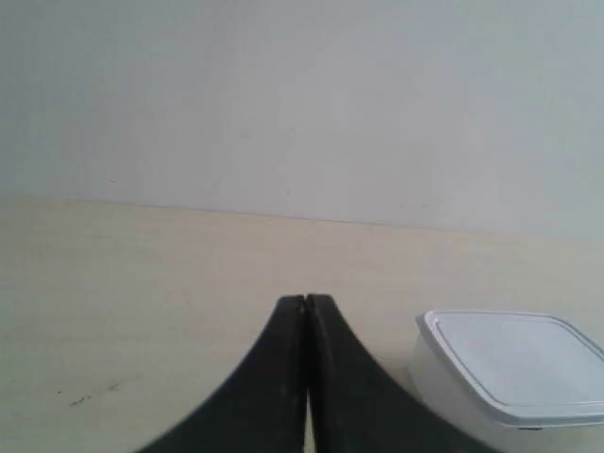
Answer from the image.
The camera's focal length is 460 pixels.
<question>which way to nudge the arm for the white container @ (514,373), left or right</question>
<answer>right</answer>
<question>Estimate the vertical offset, in the gripper's own frame, from the end-effector axis to the white container @ (514,373).</question>
<answer>19 centimeters down</answer>
<question>Along the gripper's pointing direction, how far is the fingertip plane from the white container @ (514,373)?</question>
<answer>21 centimeters</answer>
